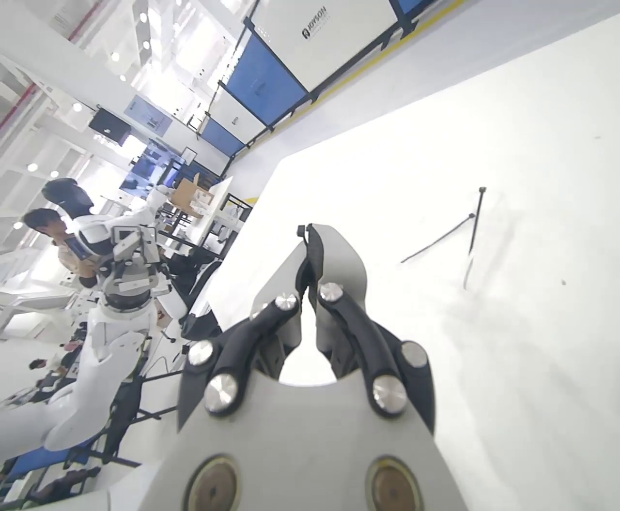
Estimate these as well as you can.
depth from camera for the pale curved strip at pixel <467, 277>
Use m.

0.221m

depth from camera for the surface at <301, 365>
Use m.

0.328m

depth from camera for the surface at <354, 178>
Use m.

0.449m

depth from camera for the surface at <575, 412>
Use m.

0.140m

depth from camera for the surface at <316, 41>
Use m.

2.307m

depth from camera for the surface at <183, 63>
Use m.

4.379m

